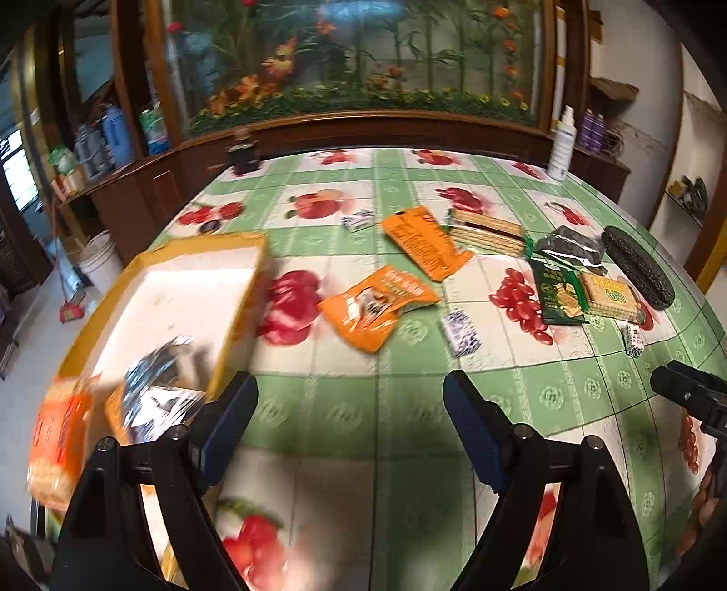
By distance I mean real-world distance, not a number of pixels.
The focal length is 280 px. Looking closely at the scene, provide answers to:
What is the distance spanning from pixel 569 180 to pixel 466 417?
648 millimetres

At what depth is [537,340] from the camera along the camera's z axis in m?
0.193

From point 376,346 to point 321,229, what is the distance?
0.178 m

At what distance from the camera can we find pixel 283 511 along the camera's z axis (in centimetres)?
12.5

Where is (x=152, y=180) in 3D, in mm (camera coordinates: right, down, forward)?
(-951, -570, 1021)

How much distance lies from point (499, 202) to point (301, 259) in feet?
0.991

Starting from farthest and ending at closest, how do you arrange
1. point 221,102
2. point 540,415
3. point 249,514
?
point 221,102
point 540,415
point 249,514

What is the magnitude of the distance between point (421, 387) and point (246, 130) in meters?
0.534

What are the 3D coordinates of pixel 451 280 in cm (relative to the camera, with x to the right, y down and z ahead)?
(9.4, -1.7, 24.7)

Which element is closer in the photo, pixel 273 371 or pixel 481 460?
pixel 481 460

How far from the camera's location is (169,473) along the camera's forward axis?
5.0 centimetres

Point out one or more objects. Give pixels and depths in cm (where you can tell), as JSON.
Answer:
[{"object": "silver foil packet", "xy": [158, 391], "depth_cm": 11.8}, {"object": "orange cracker pack", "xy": [56, 437]}, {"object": "yellow tray", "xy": [236, 291]}]

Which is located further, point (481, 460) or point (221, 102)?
point (221, 102)

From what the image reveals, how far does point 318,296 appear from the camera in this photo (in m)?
0.244

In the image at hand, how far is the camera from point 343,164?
472 mm

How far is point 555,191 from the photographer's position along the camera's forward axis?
404 millimetres

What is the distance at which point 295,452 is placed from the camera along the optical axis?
15.3 cm

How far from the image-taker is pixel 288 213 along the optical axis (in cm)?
35.3
